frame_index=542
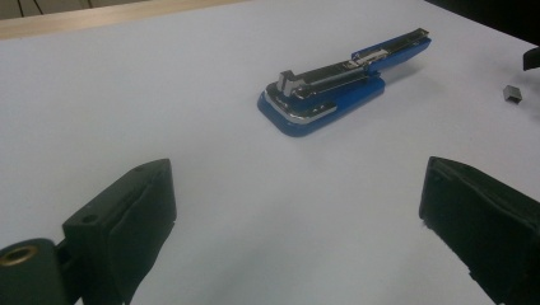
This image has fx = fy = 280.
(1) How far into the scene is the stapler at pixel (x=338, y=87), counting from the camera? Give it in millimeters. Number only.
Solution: 245
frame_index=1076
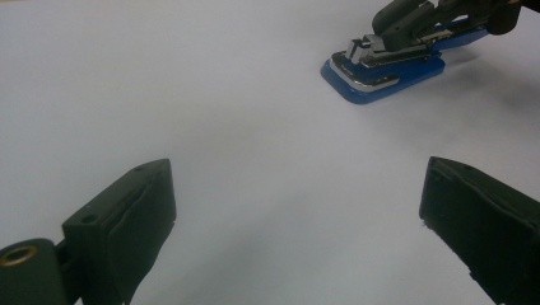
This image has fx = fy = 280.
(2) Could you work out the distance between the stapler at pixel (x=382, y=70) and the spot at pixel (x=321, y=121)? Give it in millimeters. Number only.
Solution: 81
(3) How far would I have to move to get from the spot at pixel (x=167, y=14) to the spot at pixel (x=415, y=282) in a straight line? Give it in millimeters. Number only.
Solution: 313
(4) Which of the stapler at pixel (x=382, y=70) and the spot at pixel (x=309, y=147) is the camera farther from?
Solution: stapler at pixel (x=382, y=70)
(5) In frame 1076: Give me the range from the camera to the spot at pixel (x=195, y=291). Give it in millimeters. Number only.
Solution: 128
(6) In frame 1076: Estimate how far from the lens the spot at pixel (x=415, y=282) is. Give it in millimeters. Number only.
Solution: 145
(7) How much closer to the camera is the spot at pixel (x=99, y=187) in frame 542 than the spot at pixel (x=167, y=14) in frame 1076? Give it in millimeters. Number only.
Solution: 112
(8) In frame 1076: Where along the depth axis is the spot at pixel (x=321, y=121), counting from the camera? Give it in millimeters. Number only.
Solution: 215
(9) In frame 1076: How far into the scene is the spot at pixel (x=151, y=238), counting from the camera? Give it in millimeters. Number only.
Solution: 74
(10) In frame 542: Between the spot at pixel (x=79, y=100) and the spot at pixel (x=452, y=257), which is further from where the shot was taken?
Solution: spot at pixel (x=79, y=100)
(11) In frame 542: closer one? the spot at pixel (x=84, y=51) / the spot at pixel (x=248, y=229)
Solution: spot at pixel (x=248, y=229)
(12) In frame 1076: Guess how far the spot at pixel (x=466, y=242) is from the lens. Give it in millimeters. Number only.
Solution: 73
